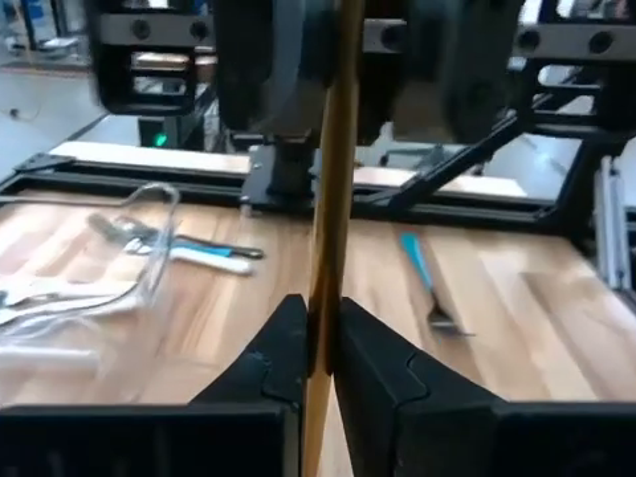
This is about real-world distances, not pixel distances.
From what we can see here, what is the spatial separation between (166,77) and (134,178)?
0.497m

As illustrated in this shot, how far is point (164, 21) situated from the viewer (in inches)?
5.37

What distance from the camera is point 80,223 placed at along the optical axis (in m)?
0.496

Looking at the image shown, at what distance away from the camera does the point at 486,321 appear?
16.82 inches

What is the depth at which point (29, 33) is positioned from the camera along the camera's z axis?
14.317 feet

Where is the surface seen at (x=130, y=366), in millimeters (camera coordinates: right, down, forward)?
(-149, 102, 328)

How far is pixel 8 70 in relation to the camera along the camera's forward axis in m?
4.267

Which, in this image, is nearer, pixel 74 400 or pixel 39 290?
pixel 74 400

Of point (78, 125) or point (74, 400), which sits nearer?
point (74, 400)

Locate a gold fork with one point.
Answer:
(322, 186)

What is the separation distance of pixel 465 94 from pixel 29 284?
43.9cm

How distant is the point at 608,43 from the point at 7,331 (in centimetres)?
42.0

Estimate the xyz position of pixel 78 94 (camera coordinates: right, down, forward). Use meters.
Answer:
(-2.245, -1.351, 3.842)

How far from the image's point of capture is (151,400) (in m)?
0.303

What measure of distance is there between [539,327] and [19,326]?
18.58 inches

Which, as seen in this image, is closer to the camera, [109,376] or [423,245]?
[109,376]

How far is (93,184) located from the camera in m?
0.557

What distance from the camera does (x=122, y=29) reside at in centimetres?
13.6
